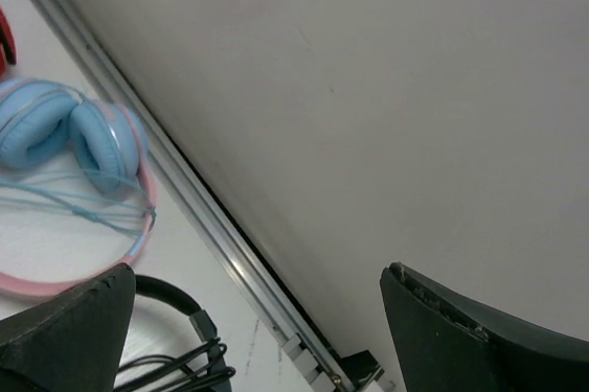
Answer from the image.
Input: In order to align with the headphones at <30, 116>, should the arm translate left or right?
Output: It's left for the headphones at <30, 116>.
Input: Give the depth of the headphones at <30, 116> relative to the camera.
Output: 0.335 m or so.
